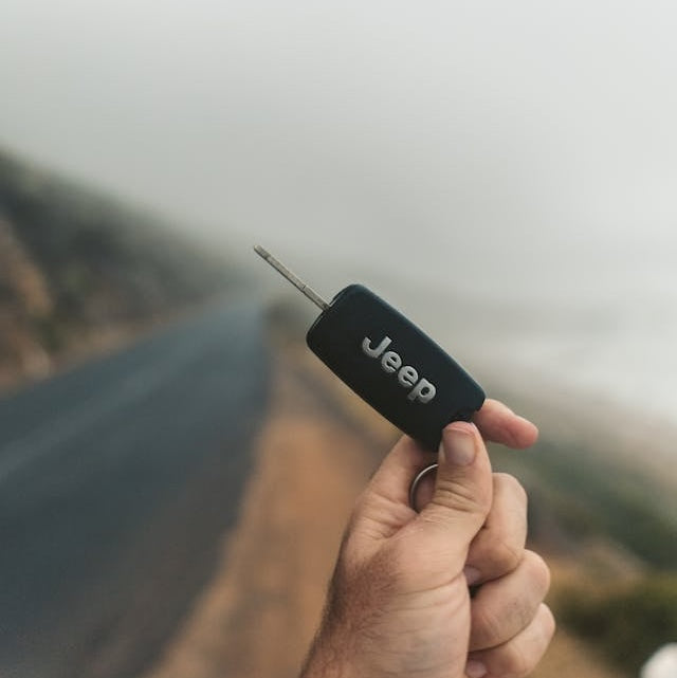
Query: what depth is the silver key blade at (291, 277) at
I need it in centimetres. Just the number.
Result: 38.7
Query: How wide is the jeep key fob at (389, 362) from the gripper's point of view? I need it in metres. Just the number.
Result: 0.036
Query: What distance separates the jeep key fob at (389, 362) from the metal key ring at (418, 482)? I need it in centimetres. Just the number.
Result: 6.8
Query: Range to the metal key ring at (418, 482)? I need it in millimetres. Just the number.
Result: 414
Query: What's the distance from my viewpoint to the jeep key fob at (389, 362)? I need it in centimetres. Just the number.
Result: 37.7
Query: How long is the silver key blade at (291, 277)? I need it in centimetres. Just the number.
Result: 4.0
